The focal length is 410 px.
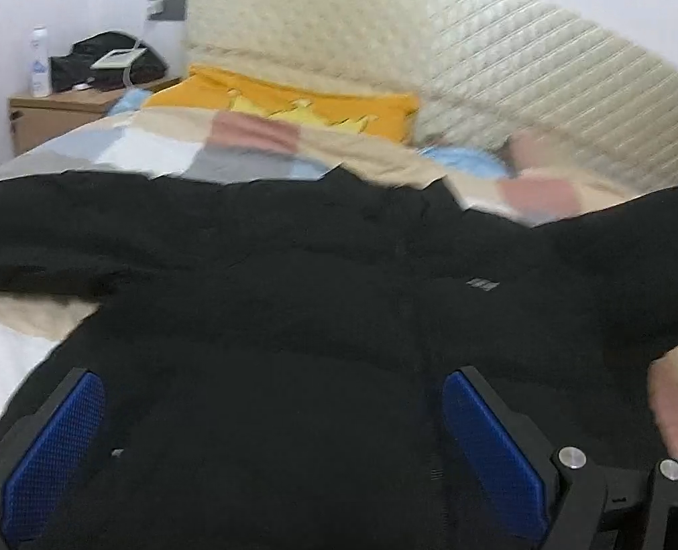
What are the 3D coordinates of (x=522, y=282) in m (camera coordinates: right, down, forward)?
(0.236, 0.012, 0.492)

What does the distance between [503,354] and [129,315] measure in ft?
1.132

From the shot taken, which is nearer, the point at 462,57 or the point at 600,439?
the point at 600,439

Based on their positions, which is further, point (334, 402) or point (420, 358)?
point (420, 358)

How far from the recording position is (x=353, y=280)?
1.405 ft

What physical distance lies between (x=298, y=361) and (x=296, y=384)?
0.081ft

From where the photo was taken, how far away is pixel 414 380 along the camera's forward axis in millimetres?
324

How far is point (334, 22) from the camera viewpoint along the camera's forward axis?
0.947m

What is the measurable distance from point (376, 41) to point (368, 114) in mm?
265

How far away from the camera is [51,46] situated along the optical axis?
3.103ft

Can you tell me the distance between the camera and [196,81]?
0.921 meters

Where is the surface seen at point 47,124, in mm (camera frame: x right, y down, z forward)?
(-808, -421, 888)

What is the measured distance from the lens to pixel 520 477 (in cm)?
7.5

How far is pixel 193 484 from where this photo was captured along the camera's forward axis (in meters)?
0.208

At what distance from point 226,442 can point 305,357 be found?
0.327 ft

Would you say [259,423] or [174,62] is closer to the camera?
[259,423]

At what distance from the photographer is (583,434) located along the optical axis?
0.300 metres
